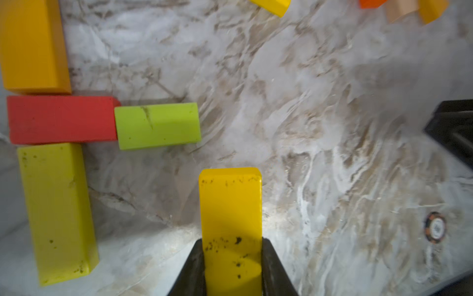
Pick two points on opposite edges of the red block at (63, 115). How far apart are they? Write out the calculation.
True span ~ 3.0 cm
Opposite edges: (63, 96), (64, 142)
Span in pixels = sqrt((64 - 63)**2 + (142 - 96)**2) = 46 px
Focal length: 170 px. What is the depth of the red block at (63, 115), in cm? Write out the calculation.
Distance from the camera = focal length * true span / span in pixels = 170 * 3.0 / 46 = 11.1 cm
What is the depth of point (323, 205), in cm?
18.8
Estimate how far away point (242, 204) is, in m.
0.08
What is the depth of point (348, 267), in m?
0.20
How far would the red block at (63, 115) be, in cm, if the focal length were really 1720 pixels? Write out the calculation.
Distance from the camera = focal length * true span / span in pixels = 1720 * 3.0 / 46 = 112.2 cm
